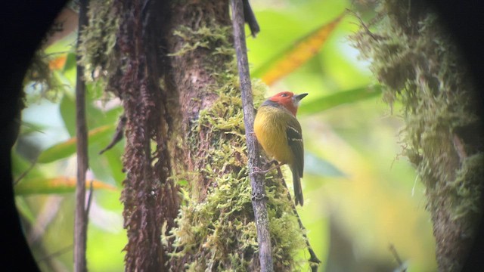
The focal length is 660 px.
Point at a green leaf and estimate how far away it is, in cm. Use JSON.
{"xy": [55, 186], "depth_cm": 61.9}
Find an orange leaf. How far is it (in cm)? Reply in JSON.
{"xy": [299, 52], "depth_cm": 55.8}
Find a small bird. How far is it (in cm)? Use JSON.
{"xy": [283, 135], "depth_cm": 52.2}
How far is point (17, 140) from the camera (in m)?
0.625
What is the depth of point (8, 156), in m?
0.621
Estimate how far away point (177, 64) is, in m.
0.561
